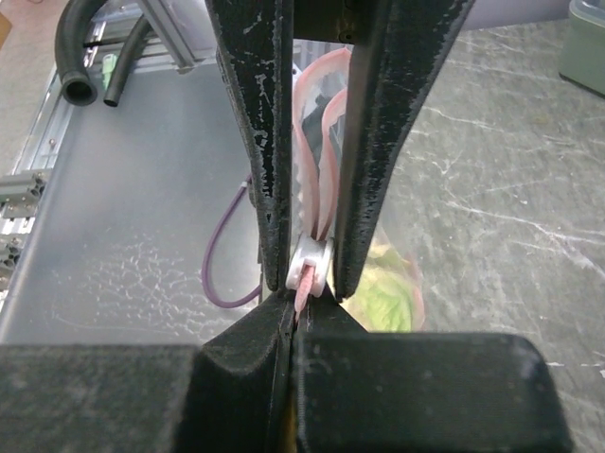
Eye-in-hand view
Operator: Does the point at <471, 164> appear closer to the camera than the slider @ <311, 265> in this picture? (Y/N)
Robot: N.
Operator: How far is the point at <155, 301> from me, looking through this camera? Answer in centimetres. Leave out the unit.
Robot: 55.0
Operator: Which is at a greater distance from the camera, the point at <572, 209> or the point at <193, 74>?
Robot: point at <193, 74>
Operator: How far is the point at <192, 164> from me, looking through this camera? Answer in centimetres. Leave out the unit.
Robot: 63.6
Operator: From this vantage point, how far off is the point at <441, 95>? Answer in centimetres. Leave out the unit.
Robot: 59.1
